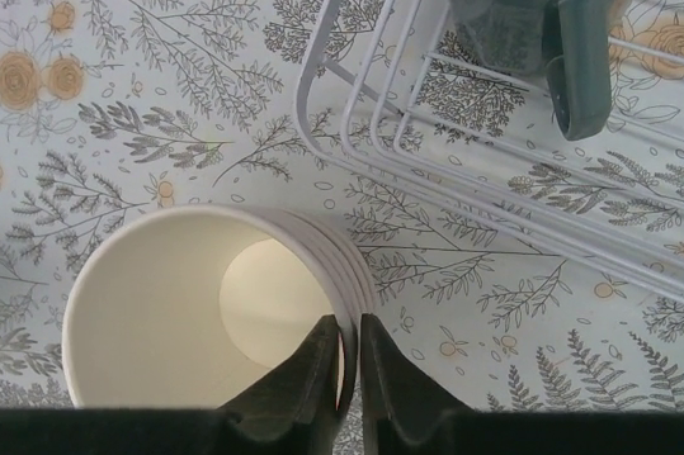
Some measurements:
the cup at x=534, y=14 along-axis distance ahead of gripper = 9.5 centimetres
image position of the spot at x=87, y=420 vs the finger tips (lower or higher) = Lower
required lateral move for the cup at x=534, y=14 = Right
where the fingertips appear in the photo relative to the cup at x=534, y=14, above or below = Below
